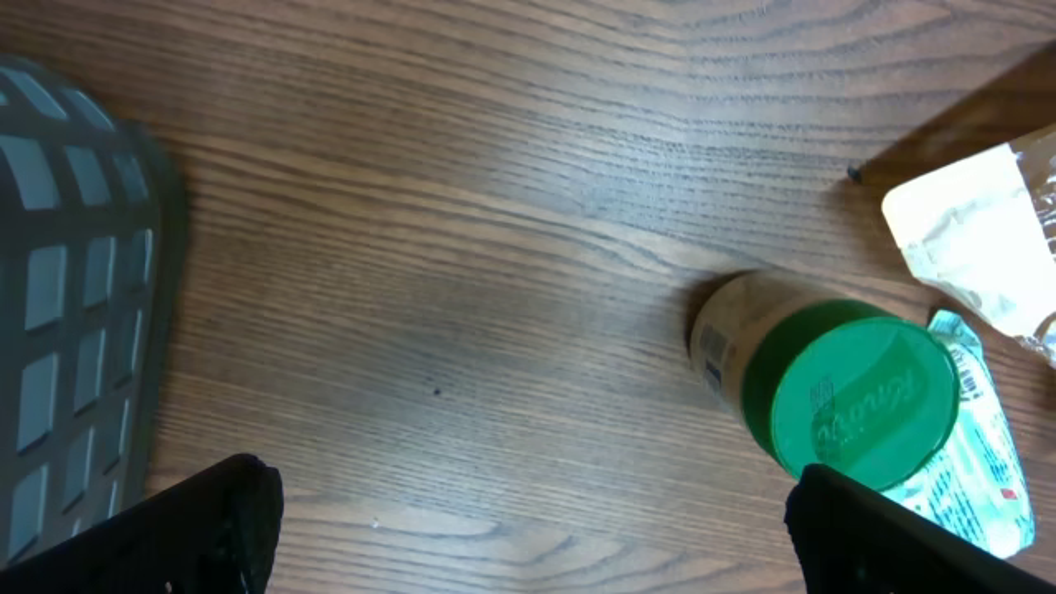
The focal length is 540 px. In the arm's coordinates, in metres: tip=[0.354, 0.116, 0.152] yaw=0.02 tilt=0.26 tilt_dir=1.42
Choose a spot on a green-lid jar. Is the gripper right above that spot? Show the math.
Green-lid jar: at (834, 377)
Going straight down, the gripper lands at: (513, 303)
Error right in the picture ≈ 0.105 m
Error up in the picture ≈ -0.008 m
Picture right, in the arm's axes = (cos(yaw), sin(yaw)) = (cos(0.02), sin(0.02)) = (1.000, 0.020)
Picture up, in the arm's axes = (-sin(yaw), cos(yaw)) = (-0.020, 1.000)
Move = error right × picture right + error up × picture up = 0.105 × (1.000, 0.020) + (-0.008) × (-0.020, 1.000) = (0.105, -0.006) m
Goal = tip + move = (0.354, 0.116) + (0.105, -0.006) = (0.459, 0.110) m
Length of the move = √(0.105² + (-0.006)²) = 0.105 m
Lined up (within 0.02 m)? 0.105 ≥ 0.02, so no
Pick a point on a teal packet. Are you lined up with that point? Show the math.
Teal packet: at (966, 492)
Going straight down, the gripper lands at: (513, 303)
Error right in the picture ≈ 0.212 m
Error up in the picture ≈ -0.085 m
Picture right, in the arm's axes = (cos(yaw), sin(yaw)) = (cos(0.02), sin(0.02)) = (1.000, 0.020)
Picture up, in the arm's axes = (-sin(yaw), cos(yaw)) = (-0.020, 1.000)
Move = error right × picture right + error up × picture up = 0.212 × (1.000, 0.020) + (-0.085) × (-0.020, 1.000) = (0.214, -0.081) m
Goal = tip + move = (0.354, 0.116) + (0.214, -0.081) = (0.568, 0.035) m
Length of the move = √(0.214² + (-0.081)²) = 0.229 m
Lined up (within 0.02 m)? 0.229 ≥ 0.02, so no
